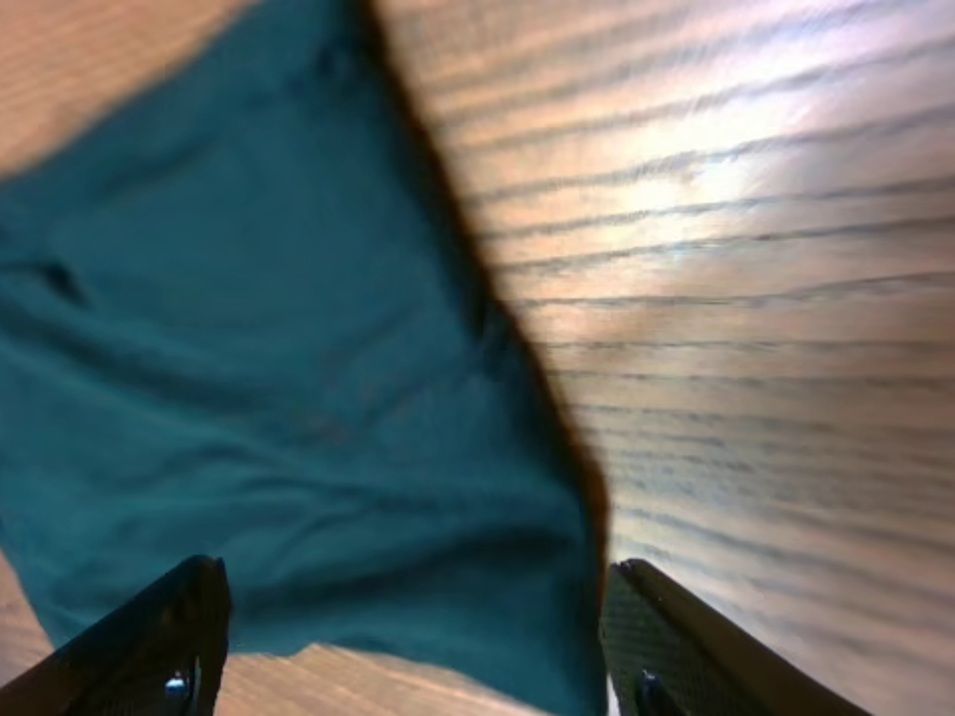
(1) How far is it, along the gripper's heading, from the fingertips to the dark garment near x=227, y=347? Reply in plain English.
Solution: Looking down the gripper's axis, the fingertips are behind the dark garment near x=227, y=347 by 11.9 cm.
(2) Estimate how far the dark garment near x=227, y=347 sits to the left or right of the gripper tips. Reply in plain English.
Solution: To line the gripper up with the dark garment near x=227, y=347, it needs to move 6.1 cm to the left.
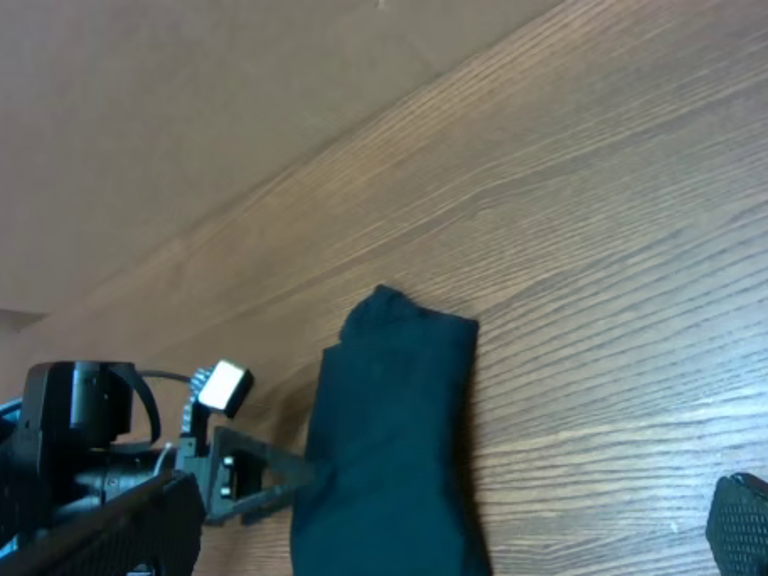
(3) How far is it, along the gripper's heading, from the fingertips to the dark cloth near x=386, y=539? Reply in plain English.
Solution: Looking down the gripper's axis, the fingertips are behind the dark cloth near x=386, y=539 by 22.9 cm.
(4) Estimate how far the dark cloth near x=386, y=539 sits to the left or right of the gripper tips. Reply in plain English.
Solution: To line the gripper up with the dark cloth near x=386, y=539, it needs to move 5.4 cm to the left.
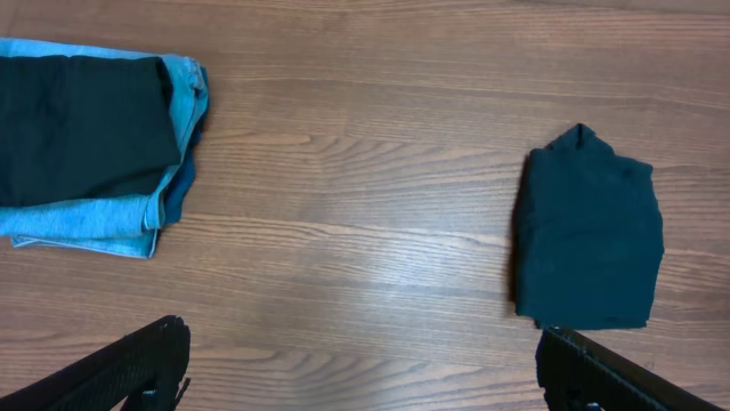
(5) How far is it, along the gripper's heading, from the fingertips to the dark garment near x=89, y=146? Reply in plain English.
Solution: Looking down the gripper's axis, the fingertips are behind the dark garment near x=89, y=146 by 31.1 cm.
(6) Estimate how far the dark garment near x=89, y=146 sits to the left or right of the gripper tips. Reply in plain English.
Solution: To line the gripper up with the dark garment near x=89, y=146, it needs to move 29.8 cm to the left.
